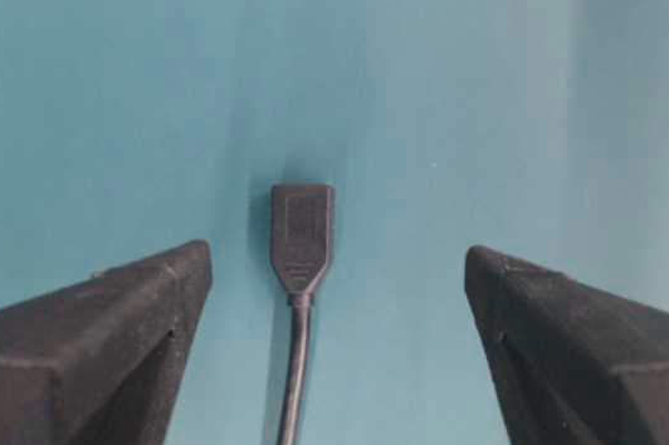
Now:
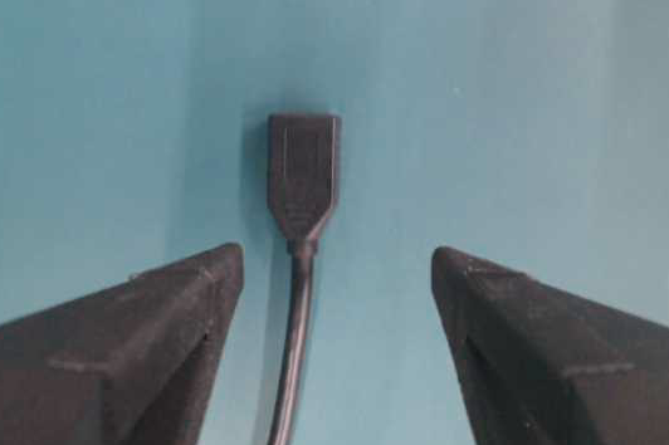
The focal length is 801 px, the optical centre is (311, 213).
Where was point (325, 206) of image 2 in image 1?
[321, 263]
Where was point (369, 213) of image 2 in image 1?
[359, 271]
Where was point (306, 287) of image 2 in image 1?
[304, 334]
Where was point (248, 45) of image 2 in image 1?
[254, 128]
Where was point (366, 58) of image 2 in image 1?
[355, 138]
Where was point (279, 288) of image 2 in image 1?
[281, 339]
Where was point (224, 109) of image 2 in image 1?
[233, 182]
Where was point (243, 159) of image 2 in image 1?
[249, 224]
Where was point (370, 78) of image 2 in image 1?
[359, 155]
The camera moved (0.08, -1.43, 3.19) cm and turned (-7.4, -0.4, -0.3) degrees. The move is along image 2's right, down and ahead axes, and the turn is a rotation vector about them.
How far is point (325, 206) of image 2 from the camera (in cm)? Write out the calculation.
Same point in image 1: (321, 263)
Lens distortion: small
Without the rotation = (321, 263) rotated by (7.4, 0.4, 0.3) degrees = (327, 159)
Shift in y = 159 - 206 = -47 px
Pixels from centre = 159 - 213 = -54 px
Depth = (focal length · move down - pixels from centre · move ahead) / shift = (801 · (-1.43) - (-54) · 3.19) / (-47) = (-1145.43 - (-172.26)) / (-47) = -973.17 / (-47) = 20.7 cm
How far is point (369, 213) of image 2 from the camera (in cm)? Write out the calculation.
Same point in image 1: (359, 271)
Lens distortion: small
Without the rotation = (359, 271) rotated by (7.4, 0.4, 0.3) degrees = (365, 168)
Shift in y = 168 - 213 = -45 px
Pixels from centre = 168 - 213 = -45 px
Depth = (focal length · move down - pixels from centre · move ahead) / shift = (801 · (-1.43) - (-45) · 3.19) / (-45) = (-1145.43 - (-143.55)) / (-45) = -1001.88 / (-45) = 22.3 cm
